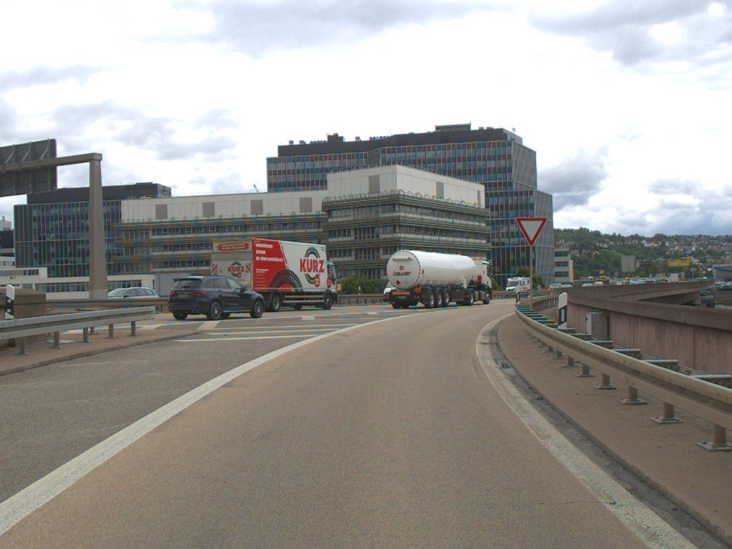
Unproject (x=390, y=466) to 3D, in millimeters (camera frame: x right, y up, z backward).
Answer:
(207, -1553, -6917)

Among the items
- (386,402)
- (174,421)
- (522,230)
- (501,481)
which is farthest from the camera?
(522,230)

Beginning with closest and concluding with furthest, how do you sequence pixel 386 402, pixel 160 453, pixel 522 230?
1. pixel 160 453
2. pixel 386 402
3. pixel 522 230

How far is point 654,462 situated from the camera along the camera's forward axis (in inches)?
272

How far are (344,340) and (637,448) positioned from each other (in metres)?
13.4

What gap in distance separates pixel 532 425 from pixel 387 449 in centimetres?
209

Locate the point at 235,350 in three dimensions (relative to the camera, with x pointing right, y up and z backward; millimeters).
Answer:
(-2826, -1565, -17628)

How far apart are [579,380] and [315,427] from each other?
503cm

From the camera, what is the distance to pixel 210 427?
333 inches

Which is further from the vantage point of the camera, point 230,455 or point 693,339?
point 693,339

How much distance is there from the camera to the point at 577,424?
9.11 metres

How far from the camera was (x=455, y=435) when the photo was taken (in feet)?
27.4

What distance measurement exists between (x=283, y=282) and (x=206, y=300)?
1219 cm

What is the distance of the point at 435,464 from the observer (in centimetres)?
702

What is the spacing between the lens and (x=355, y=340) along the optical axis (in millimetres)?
20606

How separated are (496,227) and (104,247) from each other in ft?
73.0

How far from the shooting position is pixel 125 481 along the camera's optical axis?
6.20m

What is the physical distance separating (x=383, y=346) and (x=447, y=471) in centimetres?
1254

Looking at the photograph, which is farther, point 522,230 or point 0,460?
point 522,230

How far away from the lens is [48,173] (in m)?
39.3

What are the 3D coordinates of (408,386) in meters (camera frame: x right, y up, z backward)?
(0.63, -1.58, -12.01)

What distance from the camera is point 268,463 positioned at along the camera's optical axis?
6.87 meters
